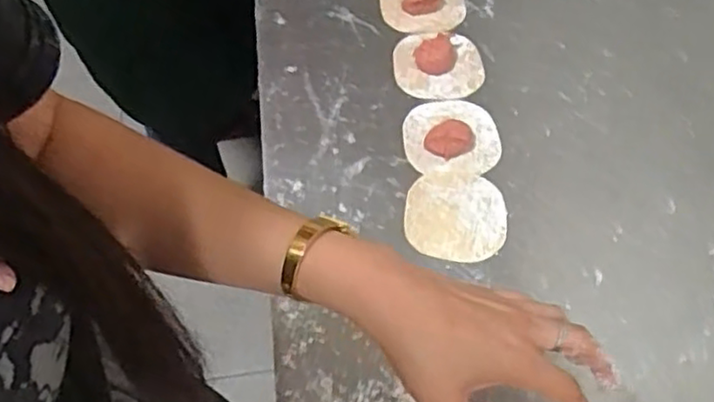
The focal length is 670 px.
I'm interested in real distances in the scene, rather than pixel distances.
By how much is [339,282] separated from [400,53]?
0.351 metres

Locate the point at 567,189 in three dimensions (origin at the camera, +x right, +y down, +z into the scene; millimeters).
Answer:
(179, -10, 548)

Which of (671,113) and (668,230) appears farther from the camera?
(671,113)

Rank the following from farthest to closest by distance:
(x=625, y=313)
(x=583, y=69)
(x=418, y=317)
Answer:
(x=583, y=69) → (x=625, y=313) → (x=418, y=317)

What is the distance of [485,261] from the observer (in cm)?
52.1

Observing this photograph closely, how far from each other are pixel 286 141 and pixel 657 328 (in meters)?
0.345

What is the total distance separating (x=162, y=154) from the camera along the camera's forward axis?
1.246ft

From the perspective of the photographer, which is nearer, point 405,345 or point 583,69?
point 405,345

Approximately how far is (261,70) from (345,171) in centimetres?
14.2

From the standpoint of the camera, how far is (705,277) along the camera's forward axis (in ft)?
1.628

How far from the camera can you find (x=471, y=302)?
14.02 inches

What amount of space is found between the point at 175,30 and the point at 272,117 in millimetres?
293

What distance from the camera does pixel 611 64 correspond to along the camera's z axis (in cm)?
60.8

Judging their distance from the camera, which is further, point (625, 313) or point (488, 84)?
point (488, 84)

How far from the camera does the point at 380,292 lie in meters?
0.341

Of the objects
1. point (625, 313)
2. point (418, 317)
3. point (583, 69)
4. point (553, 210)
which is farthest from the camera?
point (583, 69)

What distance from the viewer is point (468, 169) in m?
0.565

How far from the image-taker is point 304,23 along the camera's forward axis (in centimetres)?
66.4

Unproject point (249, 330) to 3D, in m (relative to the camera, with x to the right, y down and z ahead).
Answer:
(-0.197, 0.244, 1.283)

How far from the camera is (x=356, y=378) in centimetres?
48.5

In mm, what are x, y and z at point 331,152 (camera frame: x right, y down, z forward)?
(-20, -42, 590)

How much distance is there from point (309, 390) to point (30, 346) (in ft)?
0.972

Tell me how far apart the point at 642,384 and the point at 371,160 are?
281mm
